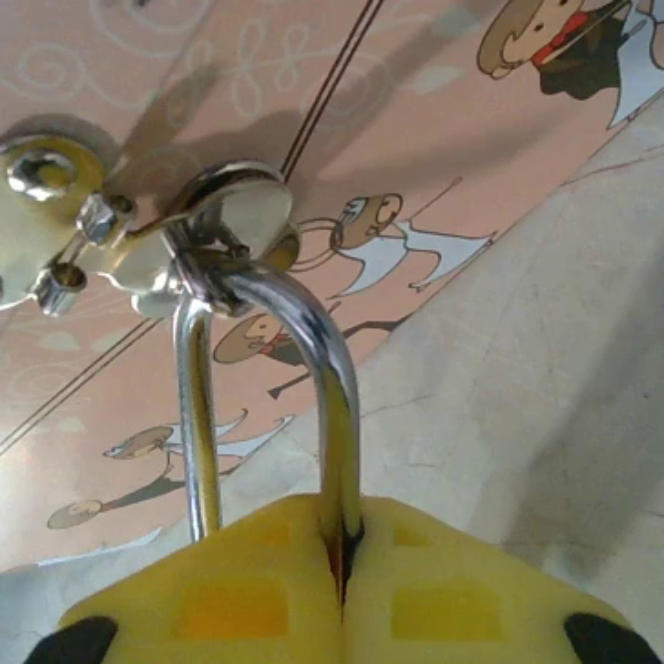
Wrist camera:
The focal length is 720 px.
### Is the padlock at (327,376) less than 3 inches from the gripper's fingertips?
yes

